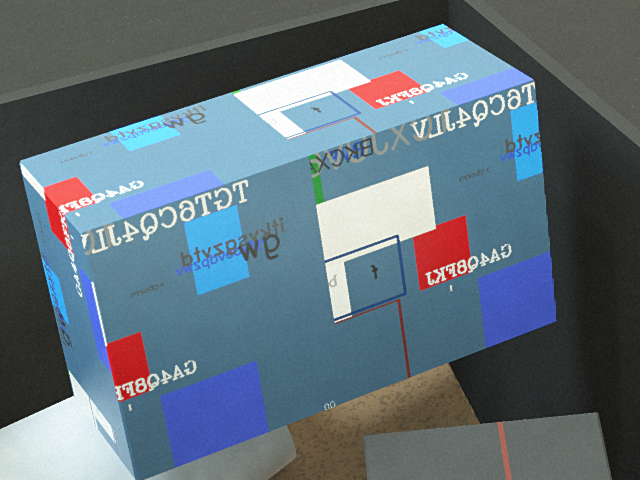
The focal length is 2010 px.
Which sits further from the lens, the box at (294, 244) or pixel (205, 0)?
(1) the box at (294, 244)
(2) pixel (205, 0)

2

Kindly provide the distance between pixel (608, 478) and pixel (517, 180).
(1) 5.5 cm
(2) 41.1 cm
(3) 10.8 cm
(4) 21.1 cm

3

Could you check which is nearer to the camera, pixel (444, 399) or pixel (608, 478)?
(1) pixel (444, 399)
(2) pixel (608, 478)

2

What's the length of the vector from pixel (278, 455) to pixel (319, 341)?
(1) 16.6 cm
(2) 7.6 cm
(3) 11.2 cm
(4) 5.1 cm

2

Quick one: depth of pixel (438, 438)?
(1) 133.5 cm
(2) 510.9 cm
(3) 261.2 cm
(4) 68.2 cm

4

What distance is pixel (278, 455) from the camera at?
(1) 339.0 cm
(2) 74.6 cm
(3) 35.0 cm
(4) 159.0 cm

2

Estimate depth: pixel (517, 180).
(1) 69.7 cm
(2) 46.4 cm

1

